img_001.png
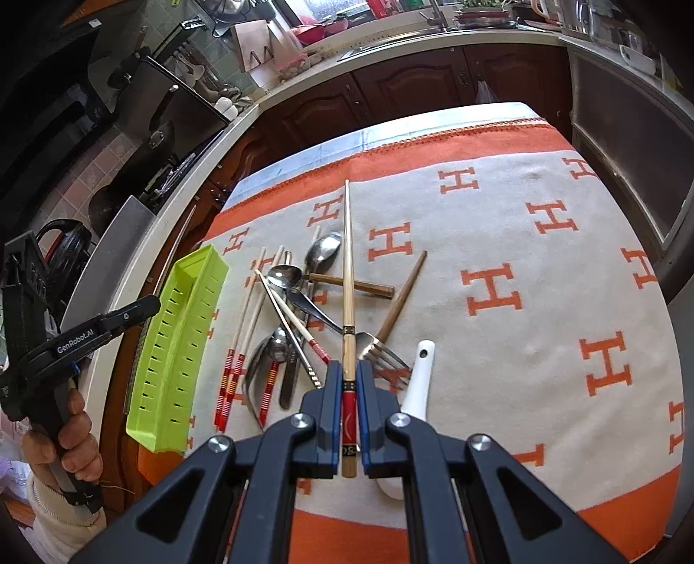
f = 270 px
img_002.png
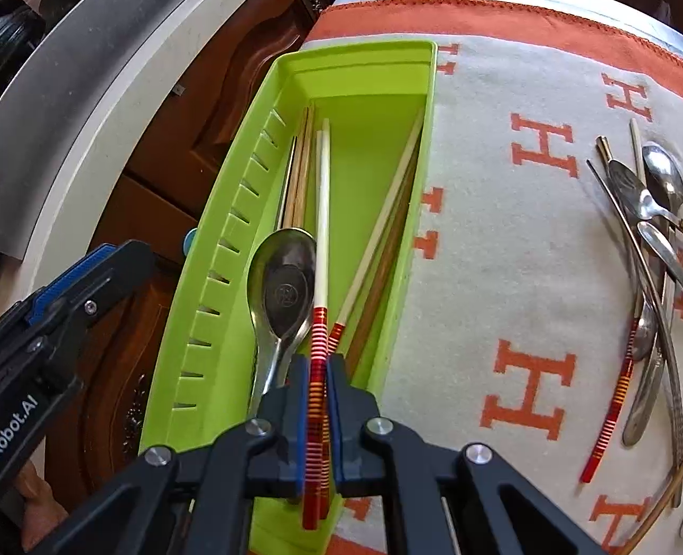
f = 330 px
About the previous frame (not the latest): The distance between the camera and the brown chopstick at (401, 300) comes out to 223 millimeters.
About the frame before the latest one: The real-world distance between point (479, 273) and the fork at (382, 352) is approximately 107 millimeters.
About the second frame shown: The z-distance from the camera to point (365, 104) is 213 millimeters.
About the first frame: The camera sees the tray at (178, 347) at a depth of 271 millimeters.
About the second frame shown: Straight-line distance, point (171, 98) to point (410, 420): 315 millimeters.
